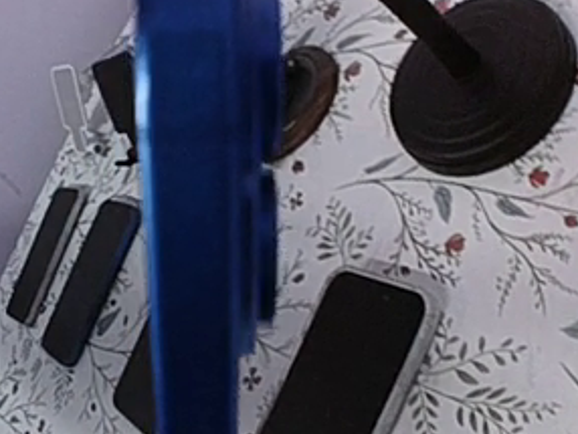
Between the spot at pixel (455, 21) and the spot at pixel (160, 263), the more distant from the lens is the spot at pixel (455, 21).
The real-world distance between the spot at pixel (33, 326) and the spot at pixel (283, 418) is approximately 373 mm.
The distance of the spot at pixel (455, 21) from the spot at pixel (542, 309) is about 177 mm.
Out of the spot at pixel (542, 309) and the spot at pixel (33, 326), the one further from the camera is the spot at pixel (33, 326).
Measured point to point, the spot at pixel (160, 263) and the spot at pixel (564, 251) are 272 mm apart.
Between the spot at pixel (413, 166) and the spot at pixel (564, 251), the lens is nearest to the spot at pixel (564, 251).
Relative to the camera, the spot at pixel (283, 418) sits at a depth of 345 mm.
